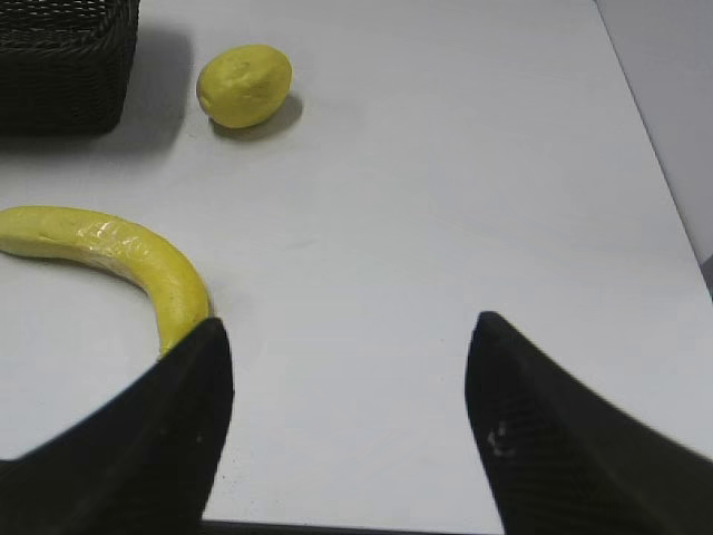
- how far forward must the claw go to be level with the lemon at (245, 84)
Measure in cm. Digits only. Not visible? Then just say "unknown".
= 38.7
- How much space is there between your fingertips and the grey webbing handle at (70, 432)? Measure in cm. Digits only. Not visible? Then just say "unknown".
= unknown
- gap between jaw tips and the banana at (121, 262)? Measure in cm. Digits only. Not visible? Then just say "unknown".
= 29.6
